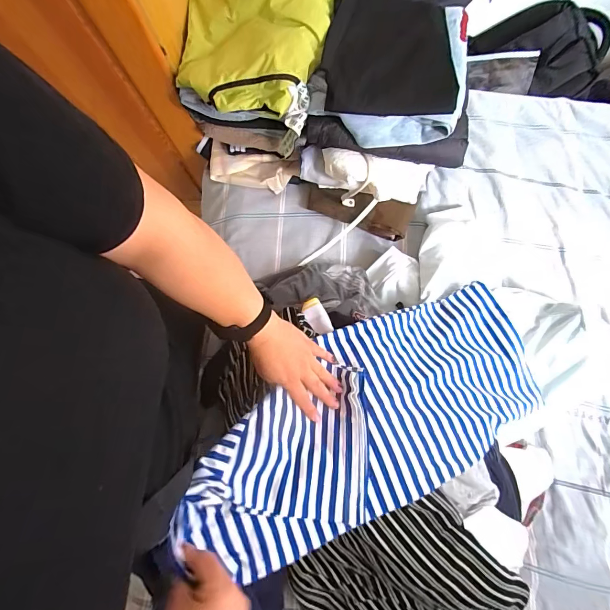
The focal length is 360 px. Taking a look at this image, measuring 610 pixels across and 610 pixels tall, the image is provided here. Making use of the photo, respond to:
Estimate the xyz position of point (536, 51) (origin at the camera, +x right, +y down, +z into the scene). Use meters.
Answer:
(0.633, -0.692, 0.897)

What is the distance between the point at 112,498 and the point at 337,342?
1.139 feet

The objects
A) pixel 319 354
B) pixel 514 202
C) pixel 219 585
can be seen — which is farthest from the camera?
pixel 514 202

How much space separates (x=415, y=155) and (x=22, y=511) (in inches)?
28.50

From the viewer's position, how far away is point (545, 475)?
2.207 ft

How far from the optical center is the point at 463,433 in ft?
1.80

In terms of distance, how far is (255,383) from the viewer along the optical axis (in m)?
0.63

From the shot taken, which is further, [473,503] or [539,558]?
[539,558]

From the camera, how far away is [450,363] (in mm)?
598

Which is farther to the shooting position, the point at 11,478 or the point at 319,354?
the point at 319,354

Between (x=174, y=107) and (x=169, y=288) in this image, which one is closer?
(x=169, y=288)

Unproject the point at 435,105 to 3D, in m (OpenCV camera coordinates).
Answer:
(0.207, -0.318, 0.532)

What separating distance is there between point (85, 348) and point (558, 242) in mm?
894

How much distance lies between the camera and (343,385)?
545 mm

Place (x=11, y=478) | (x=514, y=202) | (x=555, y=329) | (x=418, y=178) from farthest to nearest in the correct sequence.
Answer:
(x=514, y=202) > (x=418, y=178) > (x=555, y=329) > (x=11, y=478)

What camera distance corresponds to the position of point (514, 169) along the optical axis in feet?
2.56

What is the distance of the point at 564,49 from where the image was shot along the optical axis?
0.86m

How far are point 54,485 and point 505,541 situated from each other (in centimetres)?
63.4

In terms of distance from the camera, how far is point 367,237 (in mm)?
775

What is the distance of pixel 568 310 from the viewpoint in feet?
2.08

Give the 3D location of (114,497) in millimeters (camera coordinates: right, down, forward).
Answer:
(-217, 217, 435)

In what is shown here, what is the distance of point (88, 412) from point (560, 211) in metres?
0.95

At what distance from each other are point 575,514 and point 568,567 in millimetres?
92
